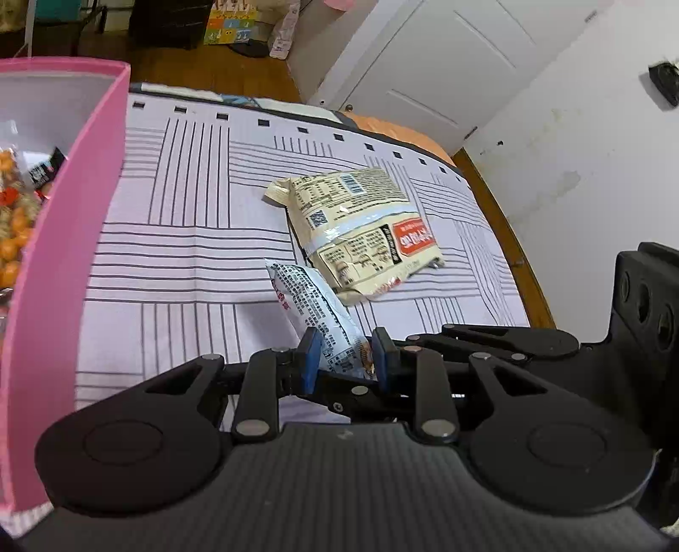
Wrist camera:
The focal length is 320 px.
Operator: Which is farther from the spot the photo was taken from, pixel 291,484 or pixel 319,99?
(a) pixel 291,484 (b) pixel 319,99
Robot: b
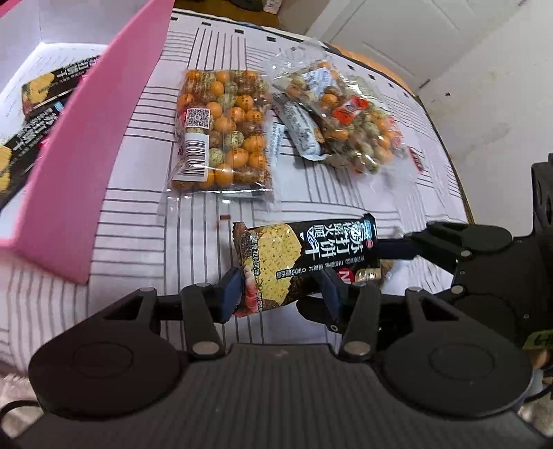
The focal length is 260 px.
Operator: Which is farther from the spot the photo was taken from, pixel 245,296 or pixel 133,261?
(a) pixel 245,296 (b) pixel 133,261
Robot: b
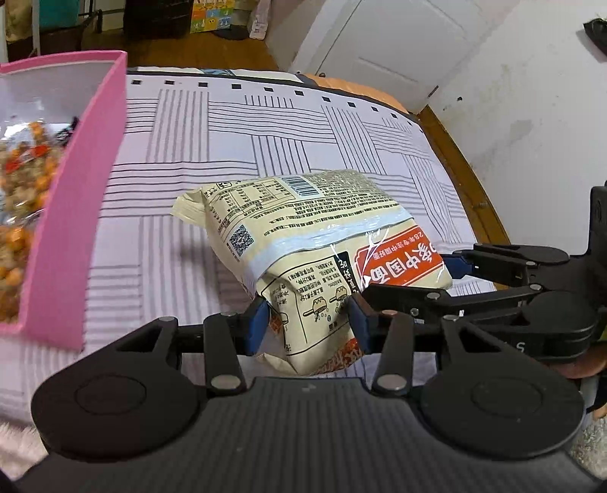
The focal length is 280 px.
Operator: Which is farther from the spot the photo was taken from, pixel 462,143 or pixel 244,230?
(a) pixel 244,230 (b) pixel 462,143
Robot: b
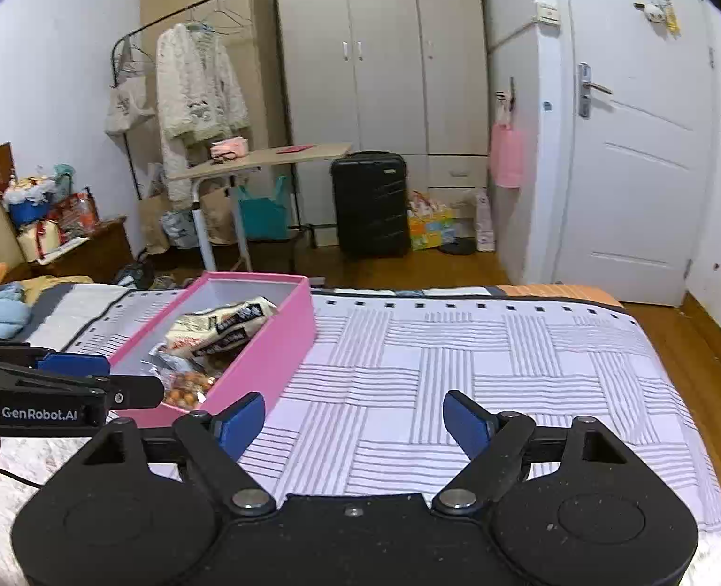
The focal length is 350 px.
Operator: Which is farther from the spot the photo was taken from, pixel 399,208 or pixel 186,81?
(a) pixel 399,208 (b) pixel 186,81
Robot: a
